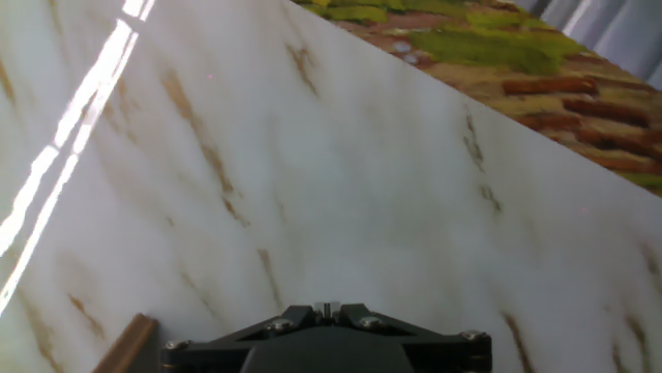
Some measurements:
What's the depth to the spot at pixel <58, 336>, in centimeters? Approx. 36.9 centimeters.
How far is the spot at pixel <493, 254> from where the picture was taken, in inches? Approx. 12.4 inches.
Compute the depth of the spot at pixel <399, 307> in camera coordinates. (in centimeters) Approx. 32.6 centimeters.
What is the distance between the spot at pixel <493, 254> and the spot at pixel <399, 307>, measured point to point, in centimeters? Approx. 7.3 centimeters.
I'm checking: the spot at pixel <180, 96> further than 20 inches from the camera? No.
